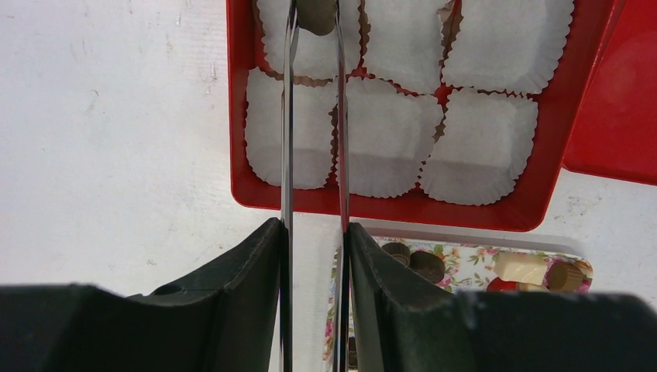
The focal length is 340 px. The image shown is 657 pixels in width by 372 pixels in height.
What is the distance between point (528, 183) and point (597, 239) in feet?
0.359

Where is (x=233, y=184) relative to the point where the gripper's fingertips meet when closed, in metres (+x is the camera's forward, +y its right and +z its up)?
(0.062, -0.053, 0.020)

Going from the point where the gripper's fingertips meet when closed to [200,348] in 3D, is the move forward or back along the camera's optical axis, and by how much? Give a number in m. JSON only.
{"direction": "back", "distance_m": 0.094}

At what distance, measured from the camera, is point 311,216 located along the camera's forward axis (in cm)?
28.6

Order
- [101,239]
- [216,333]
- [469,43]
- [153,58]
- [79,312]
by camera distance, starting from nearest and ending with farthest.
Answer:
[79,312], [216,333], [469,43], [153,58], [101,239]

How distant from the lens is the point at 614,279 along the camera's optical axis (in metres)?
0.288

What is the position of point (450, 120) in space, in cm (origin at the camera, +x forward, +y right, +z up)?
(23.5, 8.7, 4.9)

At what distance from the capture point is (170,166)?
27.7 cm

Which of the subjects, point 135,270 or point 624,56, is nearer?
point 624,56

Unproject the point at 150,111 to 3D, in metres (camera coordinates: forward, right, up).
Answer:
(0.262, -0.138, 0.062)

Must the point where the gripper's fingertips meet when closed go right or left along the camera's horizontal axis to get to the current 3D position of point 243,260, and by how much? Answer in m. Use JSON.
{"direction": "left", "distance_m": 0.019}

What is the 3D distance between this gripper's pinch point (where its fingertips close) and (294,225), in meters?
0.143

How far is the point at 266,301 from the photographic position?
0.107 meters

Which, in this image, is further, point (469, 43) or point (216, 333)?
point (469, 43)

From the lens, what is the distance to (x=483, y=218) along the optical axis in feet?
0.744

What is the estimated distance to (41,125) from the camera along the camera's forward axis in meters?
0.271

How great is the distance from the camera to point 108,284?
325 mm

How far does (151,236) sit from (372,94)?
0.230 meters

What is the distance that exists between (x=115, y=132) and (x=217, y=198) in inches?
3.82

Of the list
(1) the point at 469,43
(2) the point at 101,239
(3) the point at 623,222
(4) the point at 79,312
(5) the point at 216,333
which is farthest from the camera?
(2) the point at 101,239

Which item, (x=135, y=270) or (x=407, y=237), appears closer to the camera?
(x=407, y=237)

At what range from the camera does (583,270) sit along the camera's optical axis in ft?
0.892

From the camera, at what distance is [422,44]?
213mm

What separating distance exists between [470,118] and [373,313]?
21.5cm

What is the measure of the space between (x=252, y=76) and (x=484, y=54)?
0.156m

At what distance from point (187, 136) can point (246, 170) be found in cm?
6.5

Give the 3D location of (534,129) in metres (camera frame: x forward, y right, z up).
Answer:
(0.228, 0.143, 0.042)
